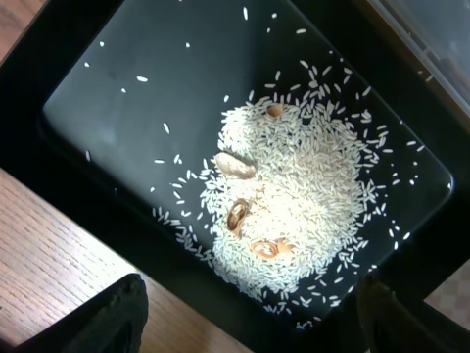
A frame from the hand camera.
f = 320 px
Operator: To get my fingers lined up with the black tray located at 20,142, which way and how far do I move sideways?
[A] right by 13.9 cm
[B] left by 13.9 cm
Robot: [B]
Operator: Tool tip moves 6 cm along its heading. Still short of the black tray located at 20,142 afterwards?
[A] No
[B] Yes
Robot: [B]
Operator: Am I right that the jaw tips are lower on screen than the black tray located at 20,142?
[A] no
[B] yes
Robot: [B]
